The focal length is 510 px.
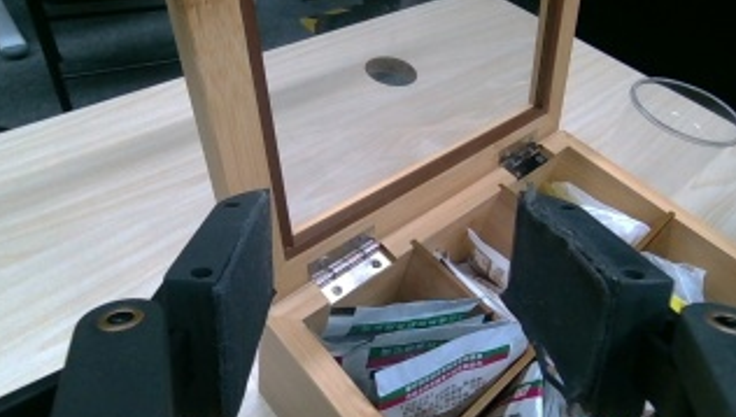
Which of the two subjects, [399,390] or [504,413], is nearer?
[399,390]

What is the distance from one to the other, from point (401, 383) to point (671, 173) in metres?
0.254

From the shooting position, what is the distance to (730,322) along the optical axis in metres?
0.068

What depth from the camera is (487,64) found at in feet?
0.852

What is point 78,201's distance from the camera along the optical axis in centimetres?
31.6

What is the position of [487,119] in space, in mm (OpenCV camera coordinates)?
(65, -48, 277)

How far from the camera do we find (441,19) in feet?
0.736

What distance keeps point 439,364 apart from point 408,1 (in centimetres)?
14.4

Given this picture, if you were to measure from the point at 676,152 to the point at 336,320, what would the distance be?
0.251 m

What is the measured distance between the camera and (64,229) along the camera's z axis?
0.985 feet

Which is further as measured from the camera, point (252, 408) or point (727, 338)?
point (252, 408)

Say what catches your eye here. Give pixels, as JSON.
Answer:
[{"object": "ring", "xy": [688, 110]}]

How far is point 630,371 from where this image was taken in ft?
0.249

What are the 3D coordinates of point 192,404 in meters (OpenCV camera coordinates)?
(-0.027, 0.030, 0.076)

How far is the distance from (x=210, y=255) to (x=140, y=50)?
1.625 meters

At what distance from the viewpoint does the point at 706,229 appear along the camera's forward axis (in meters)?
0.281

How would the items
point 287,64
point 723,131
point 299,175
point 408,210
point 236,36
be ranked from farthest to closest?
point 723,131
point 408,210
point 299,175
point 287,64
point 236,36

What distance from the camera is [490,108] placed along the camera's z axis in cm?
27.6
